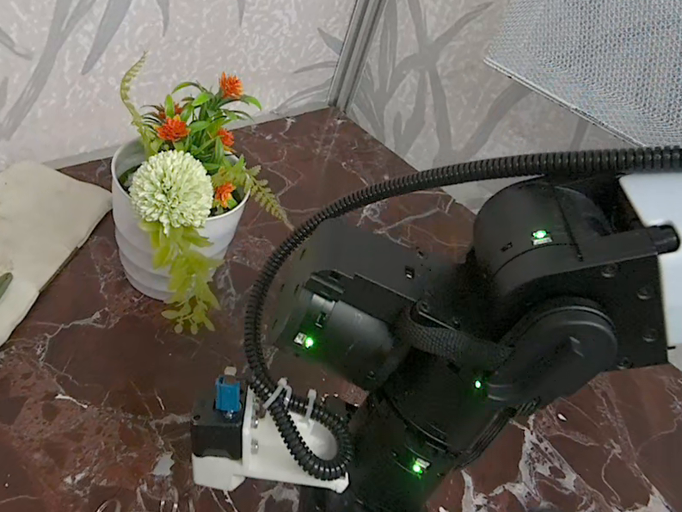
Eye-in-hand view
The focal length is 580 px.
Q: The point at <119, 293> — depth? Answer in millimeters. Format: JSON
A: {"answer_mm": 545}
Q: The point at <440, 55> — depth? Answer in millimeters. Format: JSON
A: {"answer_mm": 903}
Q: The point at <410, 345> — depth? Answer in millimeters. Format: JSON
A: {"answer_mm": 296}
